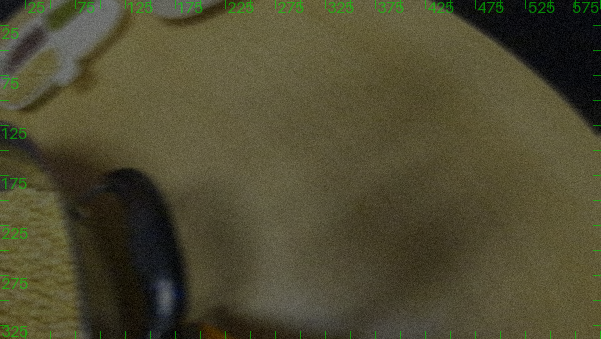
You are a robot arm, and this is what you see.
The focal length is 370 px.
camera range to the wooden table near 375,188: 0.16 meters.
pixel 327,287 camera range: 0.15 meters.
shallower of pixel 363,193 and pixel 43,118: Pixel 363,193.
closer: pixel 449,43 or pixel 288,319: Pixel 288,319.
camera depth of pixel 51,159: 0.21 meters.
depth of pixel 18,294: 0.16 meters.
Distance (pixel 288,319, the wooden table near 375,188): 0.08 meters.
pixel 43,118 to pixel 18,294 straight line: 0.16 meters.
